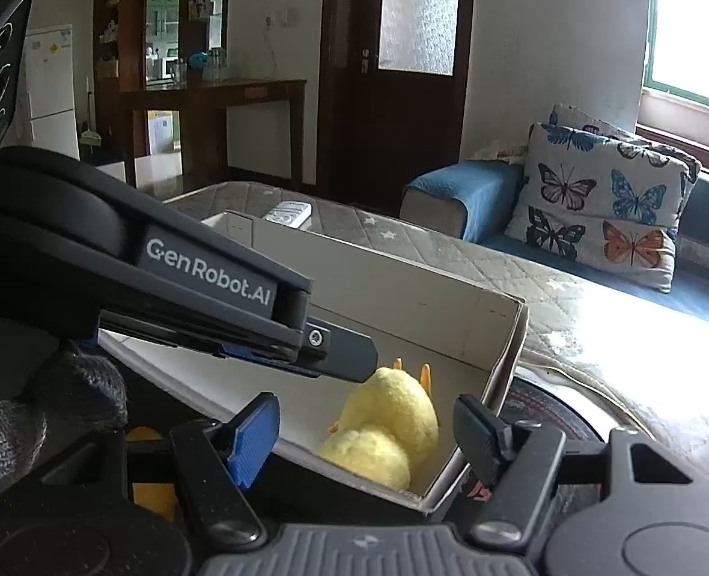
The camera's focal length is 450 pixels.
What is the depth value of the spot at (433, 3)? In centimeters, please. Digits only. 204.0
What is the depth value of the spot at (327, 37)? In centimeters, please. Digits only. 214.4
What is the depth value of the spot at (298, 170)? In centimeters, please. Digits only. 259.0
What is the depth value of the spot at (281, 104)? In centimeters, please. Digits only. 246.4
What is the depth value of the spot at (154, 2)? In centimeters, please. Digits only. 349.7
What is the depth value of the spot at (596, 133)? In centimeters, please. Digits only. 139.7
